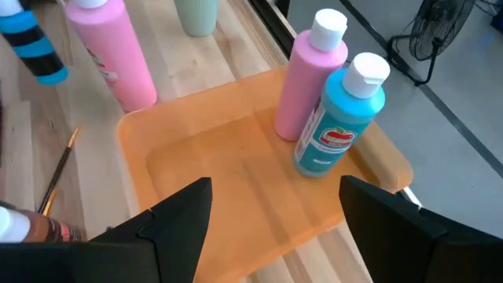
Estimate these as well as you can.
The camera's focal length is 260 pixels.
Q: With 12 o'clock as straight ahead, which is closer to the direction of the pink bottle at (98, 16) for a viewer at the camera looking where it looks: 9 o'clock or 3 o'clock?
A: 9 o'clock.
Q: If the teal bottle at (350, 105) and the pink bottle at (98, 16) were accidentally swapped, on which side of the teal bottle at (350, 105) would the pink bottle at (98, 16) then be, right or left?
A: Right.
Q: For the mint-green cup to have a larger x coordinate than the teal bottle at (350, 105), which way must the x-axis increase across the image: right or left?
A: Left.
